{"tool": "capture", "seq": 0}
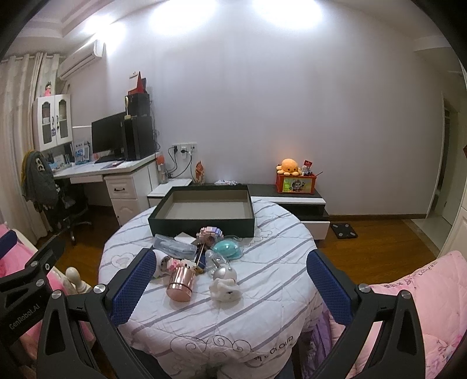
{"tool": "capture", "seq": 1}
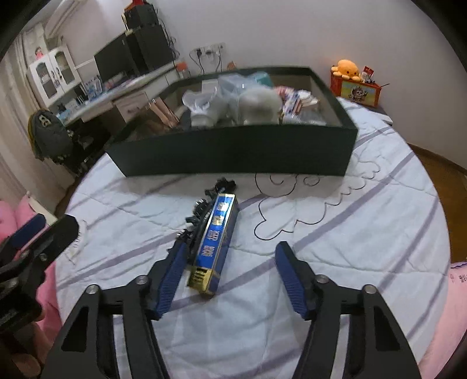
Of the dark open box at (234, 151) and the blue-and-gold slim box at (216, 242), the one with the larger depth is the dark open box.
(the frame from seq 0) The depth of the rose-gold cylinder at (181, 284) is 27.7 cm.
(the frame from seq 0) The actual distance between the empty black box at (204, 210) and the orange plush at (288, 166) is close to 101.9 cm.
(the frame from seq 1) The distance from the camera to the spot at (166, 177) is 20.1 cm.
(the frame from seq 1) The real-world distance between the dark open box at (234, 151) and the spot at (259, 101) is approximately 5.8 cm.
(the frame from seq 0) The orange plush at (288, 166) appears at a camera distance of 138.8 cm.
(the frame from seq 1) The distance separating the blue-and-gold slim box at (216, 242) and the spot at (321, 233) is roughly 8.1 cm.
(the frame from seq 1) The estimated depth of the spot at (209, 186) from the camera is 17.9 cm.
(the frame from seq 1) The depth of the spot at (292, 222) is 13.9 cm.
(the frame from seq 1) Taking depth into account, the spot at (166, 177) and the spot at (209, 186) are 5.9 cm apart.
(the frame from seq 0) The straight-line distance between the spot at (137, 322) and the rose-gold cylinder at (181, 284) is 11.2 cm.
